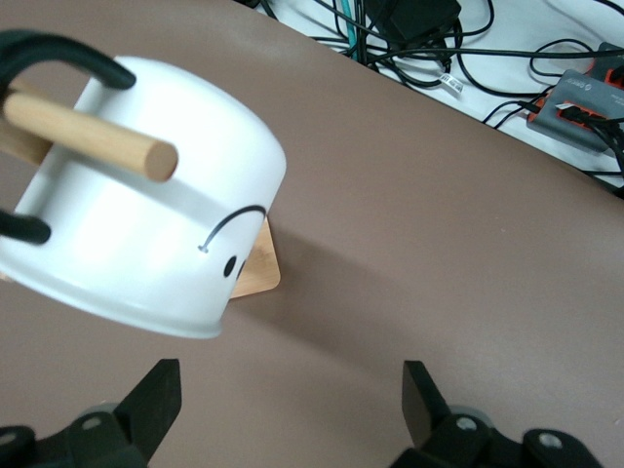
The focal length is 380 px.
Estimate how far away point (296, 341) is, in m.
0.40
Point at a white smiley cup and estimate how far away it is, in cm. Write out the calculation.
Position in the image: (141, 253)
Edges: (97, 314), (195, 76)
Span in pixels = sqrt((195 - 97)^2 + (314 - 76)^2) = 257 px
True span: about 8.7 cm
Depth = focal length * true span / span in pixels = 380 * 8.7 / 257 = 12.9 cm
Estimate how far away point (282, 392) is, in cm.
39.5
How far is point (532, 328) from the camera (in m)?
0.42
